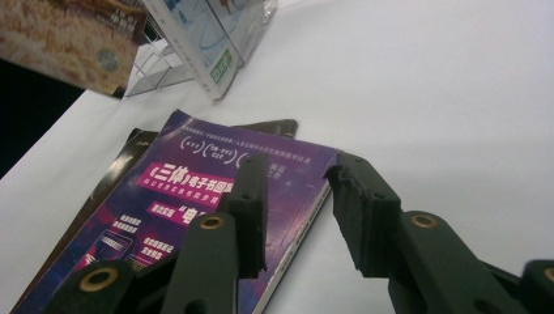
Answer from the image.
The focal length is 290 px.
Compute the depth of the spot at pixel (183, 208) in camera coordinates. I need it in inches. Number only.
8.8

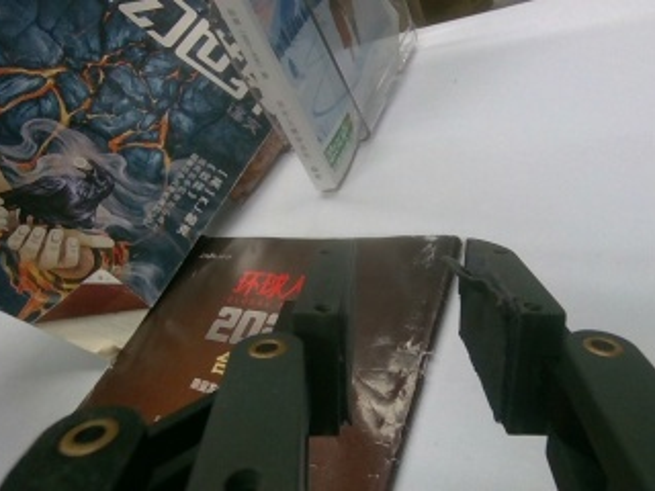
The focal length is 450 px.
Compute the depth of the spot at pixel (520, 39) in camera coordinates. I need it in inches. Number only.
13.2

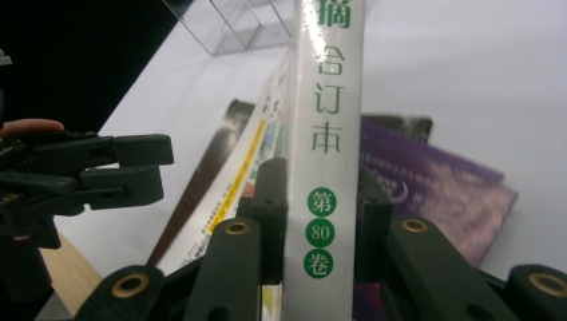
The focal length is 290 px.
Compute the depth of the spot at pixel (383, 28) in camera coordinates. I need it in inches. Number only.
11.4

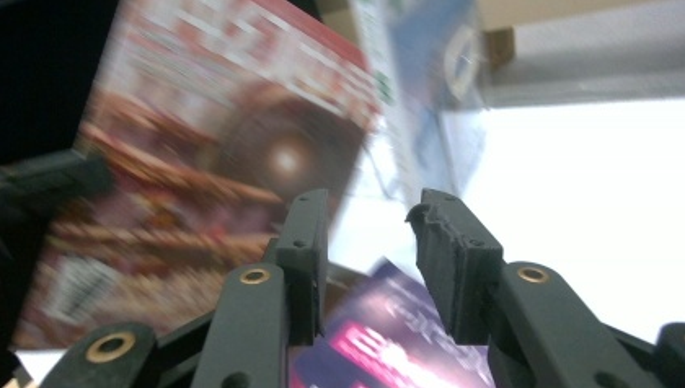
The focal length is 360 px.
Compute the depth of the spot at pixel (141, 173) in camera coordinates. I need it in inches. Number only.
8.6

